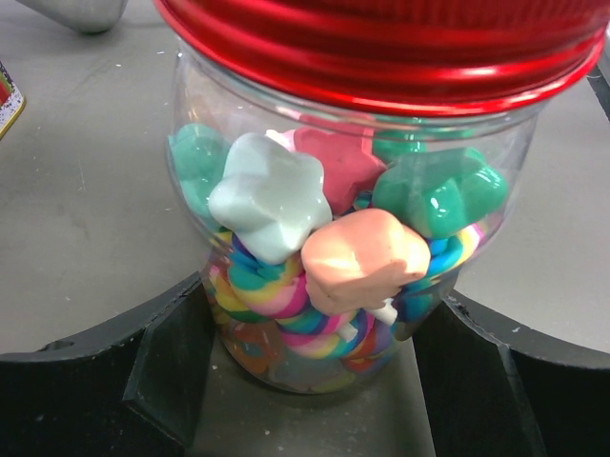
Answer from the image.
<question>What distance is the spot at (x=313, y=327) from the camera at? Tell me briefly.</question>
<answer>8.1 cm from the camera.</answer>
<question>I'd like the distance from the camera to the spot at (x=592, y=284). Tell me briefly.</question>
<answer>About 17.2 cm from the camera.</answer>
<question>Camera-to-spot at (x=471, y=357) range? Tell me briefly.</question>
<answer>8.5 cm from the camera.</answer>
